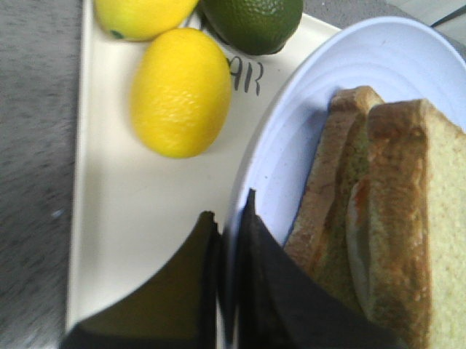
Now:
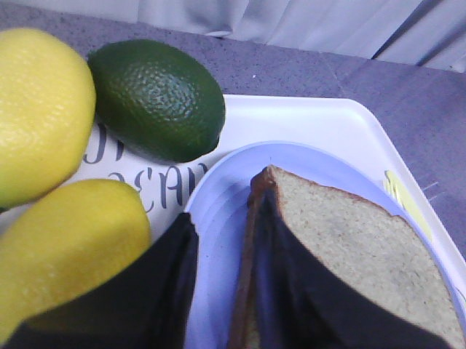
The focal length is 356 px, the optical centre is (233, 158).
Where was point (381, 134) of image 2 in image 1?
hidden
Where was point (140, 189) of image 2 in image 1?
hidden
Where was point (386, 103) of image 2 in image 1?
hidden
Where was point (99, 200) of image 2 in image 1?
[198, 53]
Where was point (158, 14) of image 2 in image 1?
out of view
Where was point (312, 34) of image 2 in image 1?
out of view
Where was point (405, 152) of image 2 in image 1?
hidden
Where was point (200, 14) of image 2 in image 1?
out of view
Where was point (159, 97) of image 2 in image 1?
out of view
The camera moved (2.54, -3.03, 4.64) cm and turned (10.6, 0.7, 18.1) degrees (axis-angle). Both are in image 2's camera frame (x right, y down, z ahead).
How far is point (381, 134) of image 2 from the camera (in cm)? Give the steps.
Match in image 1: hidden, so can't triangulate
Depth ≈ 40.3 cm
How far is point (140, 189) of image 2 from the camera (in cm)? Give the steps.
Match in image 1: hidden, so can't triangulate
Depth ≈ 22.9 cm
